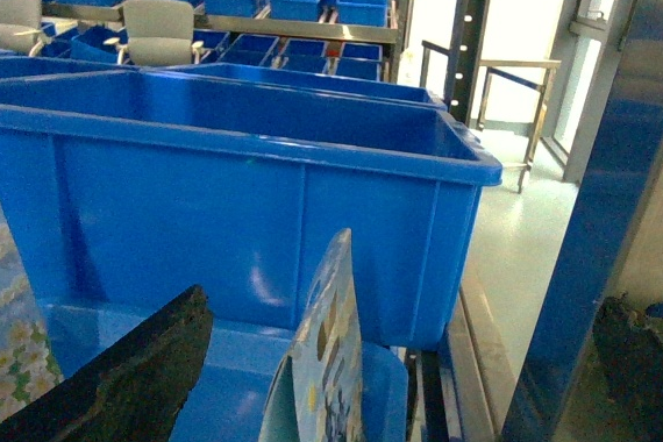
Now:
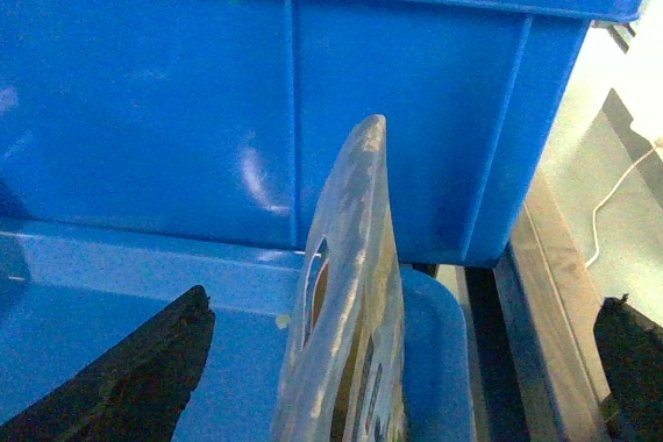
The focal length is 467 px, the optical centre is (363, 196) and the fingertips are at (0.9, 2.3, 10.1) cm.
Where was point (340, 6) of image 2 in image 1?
[332, 172]
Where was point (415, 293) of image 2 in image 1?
[374, 358]
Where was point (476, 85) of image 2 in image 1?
[412, 221]
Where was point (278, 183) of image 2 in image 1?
[285, 282]
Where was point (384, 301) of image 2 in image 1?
[347, 326]
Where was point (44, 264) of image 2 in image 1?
[111, 333]
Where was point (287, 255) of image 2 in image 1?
[286, 331]
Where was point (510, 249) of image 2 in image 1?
[446, 336]
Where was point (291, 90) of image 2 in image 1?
[300, 222]
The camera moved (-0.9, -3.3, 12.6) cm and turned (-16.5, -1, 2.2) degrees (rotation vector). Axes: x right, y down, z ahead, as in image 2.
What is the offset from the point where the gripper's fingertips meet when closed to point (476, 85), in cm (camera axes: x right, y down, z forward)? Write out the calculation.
Match in image 1: (412, 221)
Lens distortion: small
Without the rotation = (412, 221) rotated by (16.5, 1, -2.2) degrees = (420, 82)
Shift in x = 420 − 476 = -56 px
Pixels from centre = 420 − 363 = 57 px
Depth = (focal length × move right − pixels from centre × move ahead) ÷ shift = (467 × (-0.9) − 57 × 12.6) ÷ (-56) = (-420.3 − 718.2) ÷ (-56) = -1138.5 ÷ (-56) = 20.3 cm
Right of the camera = (x − centre x) × depth ÷ focal length = (476 − 363) × 20.3 ÷ 467 = 4.9 cm
Down from the camera = (y − centre y) × depth ÷ focal length = (85 − 196) × 20.3 ÷ 467 = -4.8 cm
Offset = (right, down, depth) − fingertips = (4.9, -4.8, 20.3) − (0.9, 2.3, 10.1) = (4.0, -7.1, 10.2) cm
If I closed now, would that point be between the fingertips? no
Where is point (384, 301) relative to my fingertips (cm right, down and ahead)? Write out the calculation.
Match in image 1: (347, 326)
Lens distortion: small
Without the rotation = (347, 326) rotated by (16.5, 1, -2.2) degrees = (358, 189)
Shift in y = 189 − 301 = -112 px
Pixels from centre = 189 − 196 = -7 px
Depth = (focal length × move down − pixels from centre × move ahead) ÷ shift = (467 × (-3.3) − (-7) × 12.6) ÷ (-112) = (-1541.1 − (-88.2)) ÷ (-112) = -1452.9 ÷ (-112) = 13.0 cm
Right of the camera = (x − centre x) × depth ÷ focal length = (384 − 363) × 13.0 ÷ 467 = 0.6 cm
Down from the camera = (y − centre y) × depth ÷ focal length = (301 − 196) × 13.0 ÷ 467 = 2.9 cm
Offset = (right, down, depth) − fingertips = (0.6, 2.9, 13.0) − (0.9, 2.3, 10.1) = (-0.3, 0.6, 2.9) cm
If I closed now, would that point be between the fingertips? no
